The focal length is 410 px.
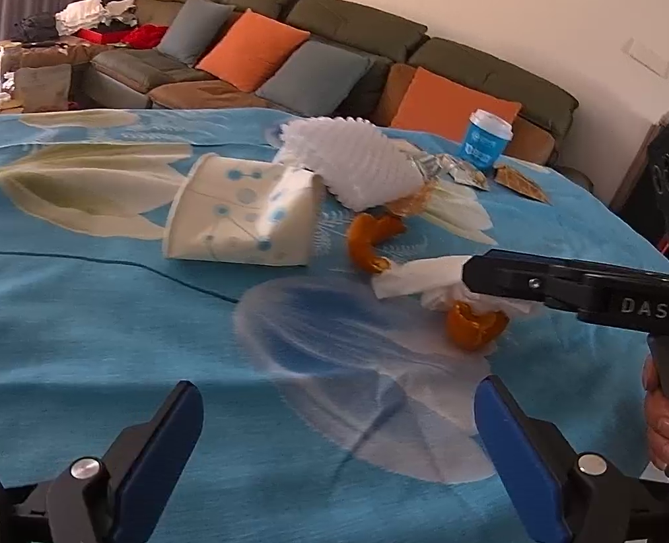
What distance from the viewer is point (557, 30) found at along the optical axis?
128.4 cm

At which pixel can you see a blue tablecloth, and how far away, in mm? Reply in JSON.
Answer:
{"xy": [4, 325], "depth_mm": 126}

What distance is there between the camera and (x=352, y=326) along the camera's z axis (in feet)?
0.652

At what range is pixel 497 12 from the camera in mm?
1376

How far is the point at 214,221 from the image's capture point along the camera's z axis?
193mm

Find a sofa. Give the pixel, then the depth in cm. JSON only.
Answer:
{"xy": [358, 24], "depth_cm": 155.0}

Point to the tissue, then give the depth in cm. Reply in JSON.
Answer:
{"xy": [417, 276], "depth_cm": 21.6}

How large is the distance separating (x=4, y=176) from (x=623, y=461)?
0.408 meters

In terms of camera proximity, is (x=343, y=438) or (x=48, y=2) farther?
(x=48, y=2)

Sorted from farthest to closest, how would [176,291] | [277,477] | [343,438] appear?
[176,291], [343,438], [277,477]

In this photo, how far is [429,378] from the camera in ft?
0.605

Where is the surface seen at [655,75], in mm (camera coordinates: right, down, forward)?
(1344, -828, 1142)

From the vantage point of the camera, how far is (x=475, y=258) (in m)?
0.187

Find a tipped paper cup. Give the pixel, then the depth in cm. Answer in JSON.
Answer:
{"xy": [242, 220], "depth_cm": 19.5}

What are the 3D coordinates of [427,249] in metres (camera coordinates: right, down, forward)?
(0.065, -0.015, 0.279)

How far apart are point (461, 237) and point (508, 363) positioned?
12.9 cm

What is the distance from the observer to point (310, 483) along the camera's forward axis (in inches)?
4.93

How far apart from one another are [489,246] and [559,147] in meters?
1.336

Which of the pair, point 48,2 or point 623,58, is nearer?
point 623,58

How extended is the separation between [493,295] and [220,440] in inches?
5.36

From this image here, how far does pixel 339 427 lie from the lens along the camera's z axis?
0.148m
